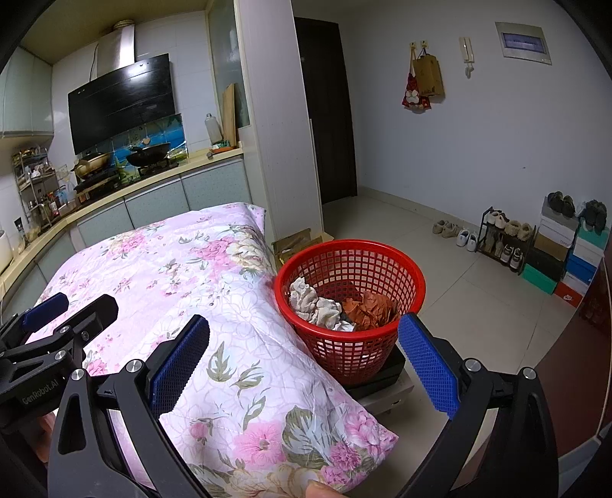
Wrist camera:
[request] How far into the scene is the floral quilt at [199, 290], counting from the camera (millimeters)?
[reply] 301 mm
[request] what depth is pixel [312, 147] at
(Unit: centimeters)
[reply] 118.5 cm
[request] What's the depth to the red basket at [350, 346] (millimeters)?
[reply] 255 mm
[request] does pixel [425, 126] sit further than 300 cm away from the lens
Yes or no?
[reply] No
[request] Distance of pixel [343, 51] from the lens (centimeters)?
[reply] 177.8 cm
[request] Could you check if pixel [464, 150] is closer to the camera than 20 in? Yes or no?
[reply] No
